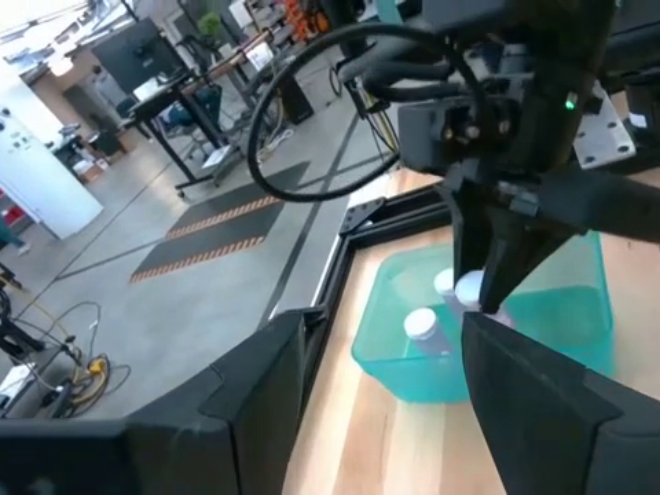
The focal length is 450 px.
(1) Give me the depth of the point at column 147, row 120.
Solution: 380.1 centimeters
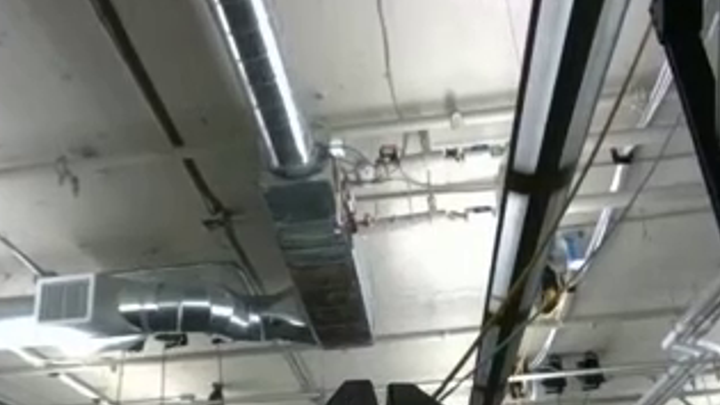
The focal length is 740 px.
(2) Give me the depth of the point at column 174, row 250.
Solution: 327.8 centimeters
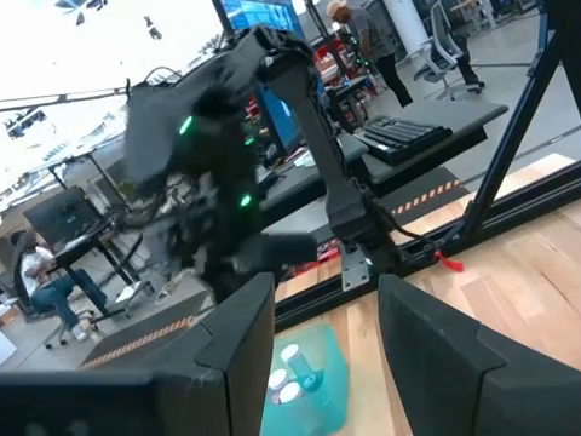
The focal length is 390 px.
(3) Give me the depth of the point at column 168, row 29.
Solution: 390.5 centimeters
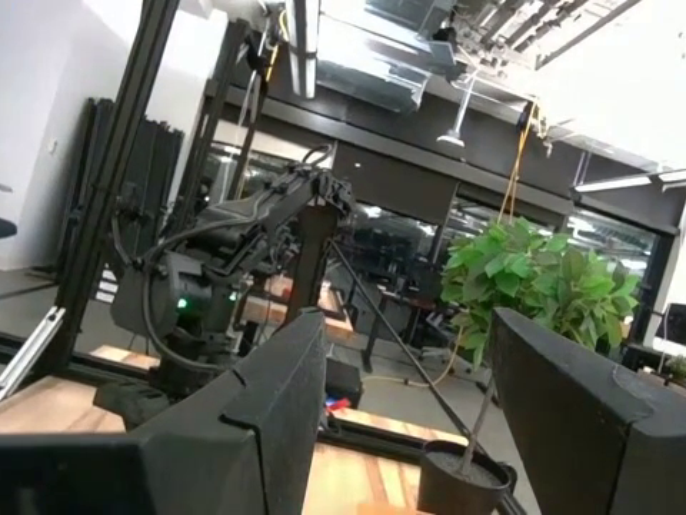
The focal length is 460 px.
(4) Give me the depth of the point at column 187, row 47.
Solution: 399.7 centimeters
